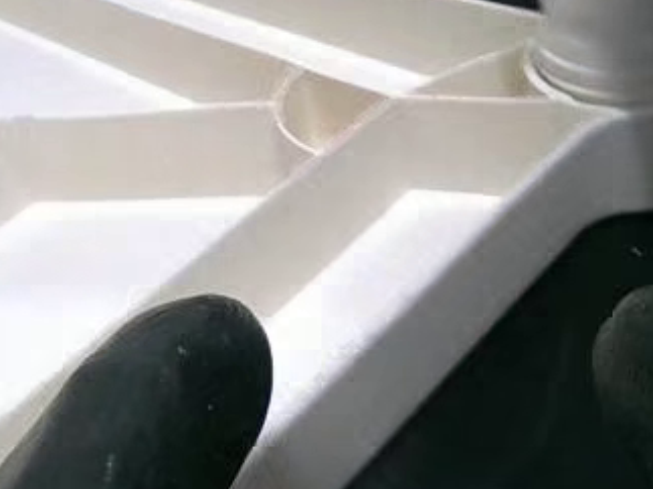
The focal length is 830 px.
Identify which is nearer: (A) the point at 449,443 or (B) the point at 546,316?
(A) the point at 449,443

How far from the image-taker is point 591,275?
7.69 inches

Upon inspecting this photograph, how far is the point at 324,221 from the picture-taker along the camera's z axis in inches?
7.70

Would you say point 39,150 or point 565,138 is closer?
point 565,138

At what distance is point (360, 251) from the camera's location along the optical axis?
200mm

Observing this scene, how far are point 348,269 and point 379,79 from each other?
0.256 feet

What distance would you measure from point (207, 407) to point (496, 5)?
18.1cm

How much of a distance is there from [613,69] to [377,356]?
0.098m

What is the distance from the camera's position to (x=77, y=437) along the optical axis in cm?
6.7

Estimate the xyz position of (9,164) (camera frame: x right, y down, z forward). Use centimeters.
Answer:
(-9.3, -2.3, 24.8)

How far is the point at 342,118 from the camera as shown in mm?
230

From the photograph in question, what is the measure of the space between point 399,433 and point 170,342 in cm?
9.5

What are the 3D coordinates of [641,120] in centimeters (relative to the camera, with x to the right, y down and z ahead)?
(7.7, -3.0, 20.0)

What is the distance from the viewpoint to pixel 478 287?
0.577ft

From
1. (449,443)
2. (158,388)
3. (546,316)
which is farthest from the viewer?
(546,316)

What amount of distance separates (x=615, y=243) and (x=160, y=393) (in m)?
0.155

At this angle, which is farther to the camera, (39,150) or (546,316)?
(39,150)

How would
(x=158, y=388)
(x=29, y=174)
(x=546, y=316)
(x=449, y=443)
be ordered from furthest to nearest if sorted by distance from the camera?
(x=29, y=174)
(x=546, y=316)
(x=449, y=443)
(x=158, y=388)

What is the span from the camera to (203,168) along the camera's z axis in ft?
0.795

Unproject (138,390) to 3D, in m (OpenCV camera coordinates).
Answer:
(-0.017, 0.013, 0.074)

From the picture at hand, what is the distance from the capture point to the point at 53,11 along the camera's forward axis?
334mm

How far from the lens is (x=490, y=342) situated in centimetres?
18.4

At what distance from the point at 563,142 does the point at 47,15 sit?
0.751 ft
